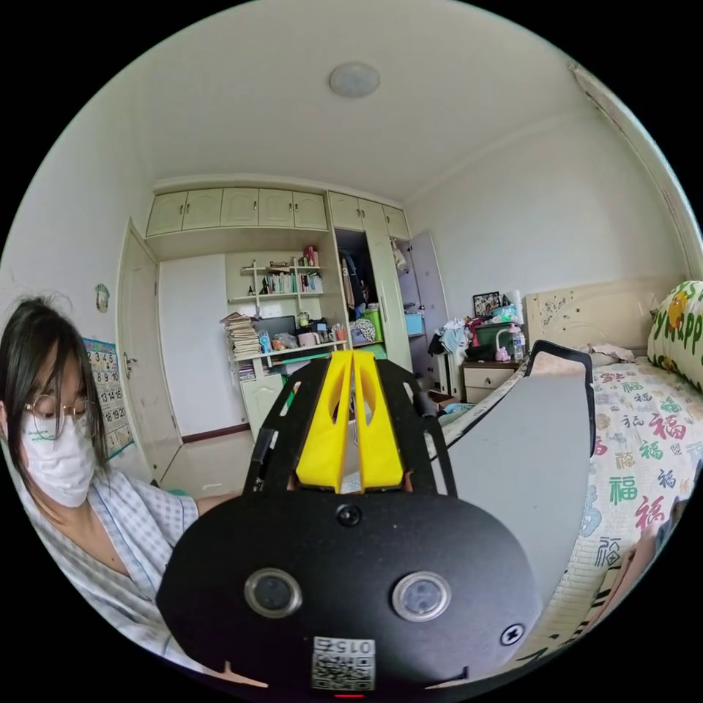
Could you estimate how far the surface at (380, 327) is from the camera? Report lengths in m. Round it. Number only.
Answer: 2.60
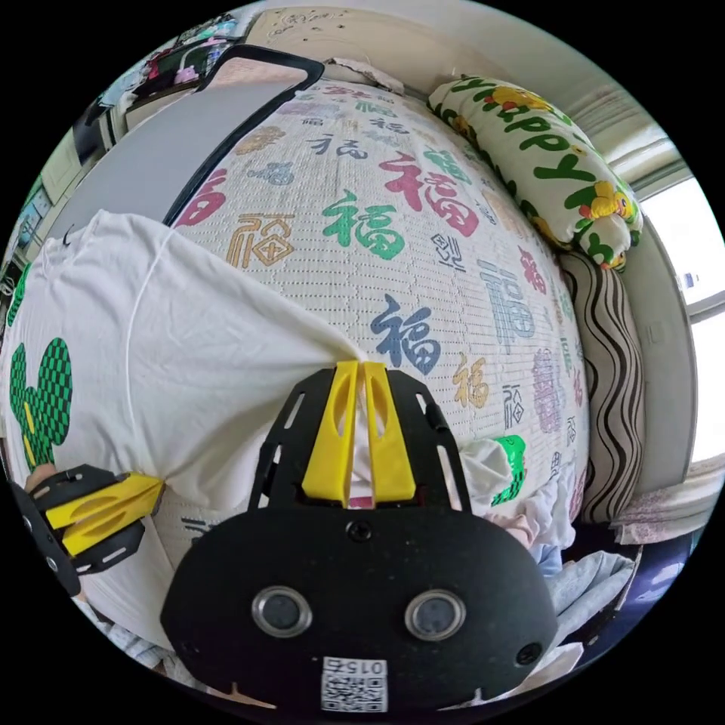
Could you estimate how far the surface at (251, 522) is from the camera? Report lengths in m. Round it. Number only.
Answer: 0.04
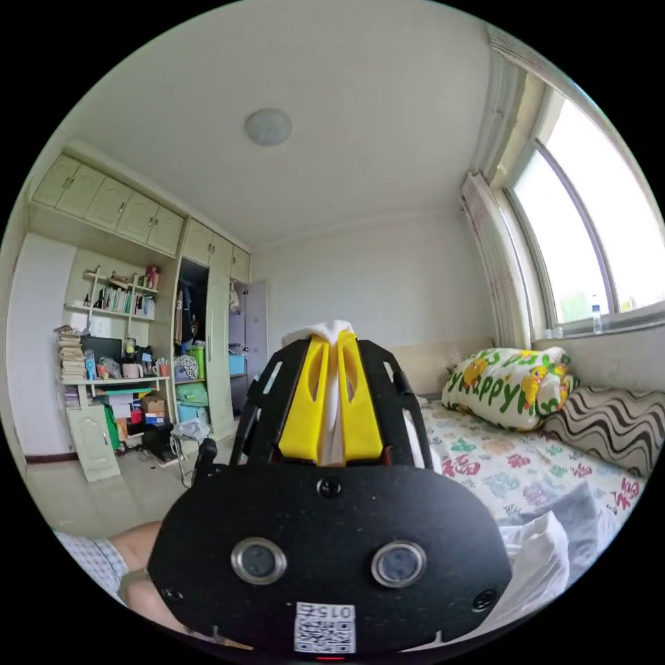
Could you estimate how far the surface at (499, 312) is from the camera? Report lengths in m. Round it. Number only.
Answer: 1.60
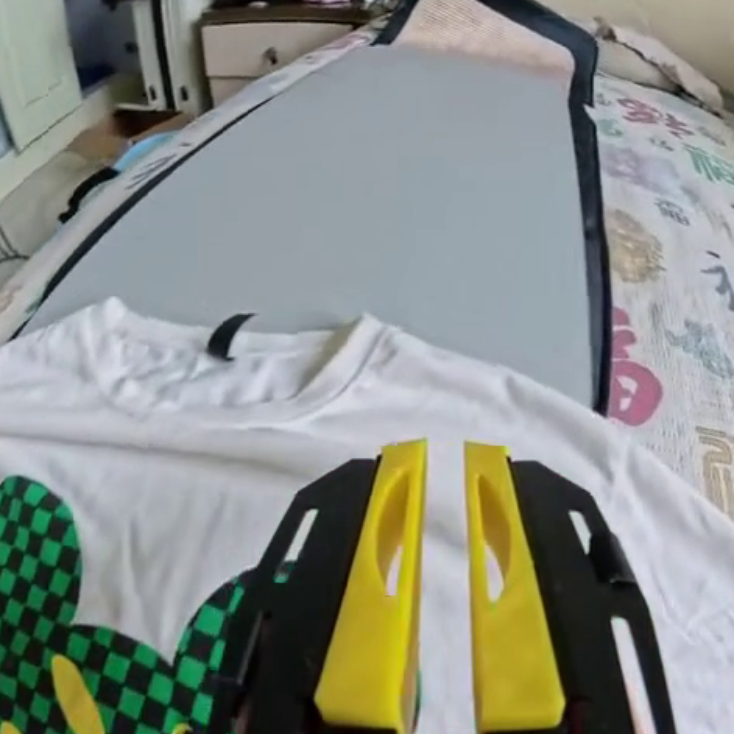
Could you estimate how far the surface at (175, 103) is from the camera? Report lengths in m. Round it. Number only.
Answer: 1.54
